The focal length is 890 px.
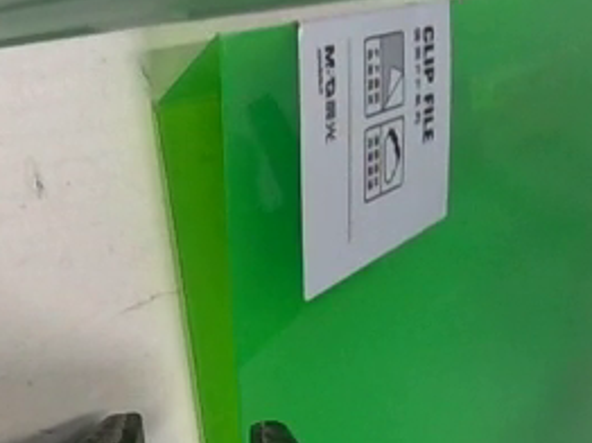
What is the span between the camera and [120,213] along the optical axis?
0.482ft

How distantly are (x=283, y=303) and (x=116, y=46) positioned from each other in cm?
6.0

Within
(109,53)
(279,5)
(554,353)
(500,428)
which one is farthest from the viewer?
(554,353)

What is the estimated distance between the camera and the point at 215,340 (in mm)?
162

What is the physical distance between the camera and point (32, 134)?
5.15 inches

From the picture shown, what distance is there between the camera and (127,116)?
0.15 metres

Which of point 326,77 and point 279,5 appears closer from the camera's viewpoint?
point 279,5

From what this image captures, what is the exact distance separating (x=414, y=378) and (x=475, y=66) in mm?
90

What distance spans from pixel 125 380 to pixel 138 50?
0.06 meters

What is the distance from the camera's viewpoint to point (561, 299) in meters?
0.35

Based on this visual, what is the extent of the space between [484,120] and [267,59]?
12.6 cm

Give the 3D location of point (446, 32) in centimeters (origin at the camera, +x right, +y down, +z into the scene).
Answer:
(3.8, -4.7, 23.6)

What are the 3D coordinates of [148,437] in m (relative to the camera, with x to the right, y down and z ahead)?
(-0.026, 0.038, 0.153)

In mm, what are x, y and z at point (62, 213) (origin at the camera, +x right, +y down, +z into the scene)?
(-36, -1, 136)

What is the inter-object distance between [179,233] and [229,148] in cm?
1.7

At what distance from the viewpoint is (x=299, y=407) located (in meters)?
0.19

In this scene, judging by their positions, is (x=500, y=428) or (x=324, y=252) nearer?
(x=324, y=252)

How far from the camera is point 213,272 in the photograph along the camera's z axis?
6.26 inches

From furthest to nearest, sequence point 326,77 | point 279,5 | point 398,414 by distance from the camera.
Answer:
point 398,414, point 326,77, point 279,5

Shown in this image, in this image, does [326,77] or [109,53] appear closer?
[109,53]

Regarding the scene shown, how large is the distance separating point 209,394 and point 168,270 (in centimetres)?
2.5

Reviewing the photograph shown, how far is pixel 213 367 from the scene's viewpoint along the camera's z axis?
6.39 inches

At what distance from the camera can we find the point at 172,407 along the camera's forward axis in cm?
15.9
